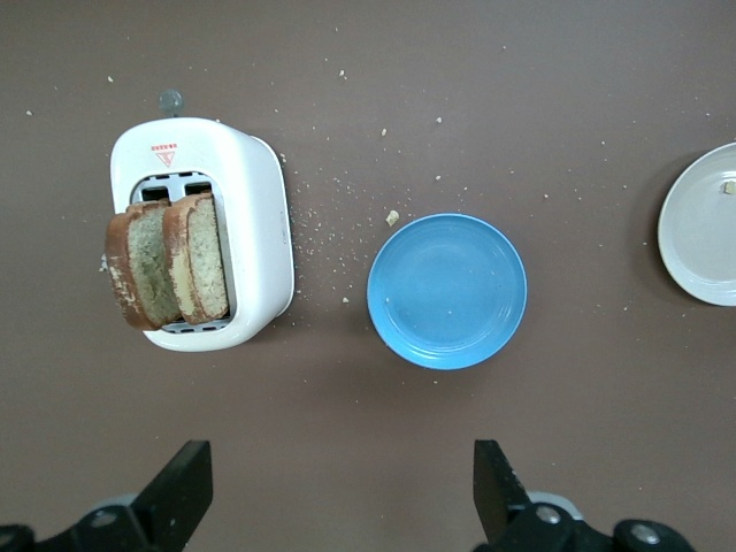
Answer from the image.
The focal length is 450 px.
Prompt: Tell me how wide the blue plate is.
Response: 196 mm.

Prompt: How far from the camera would you say the blue plate is?
Response: 569 mm.

Prompt: Quick one: depth of the white toaster?
Response: 401 mm.

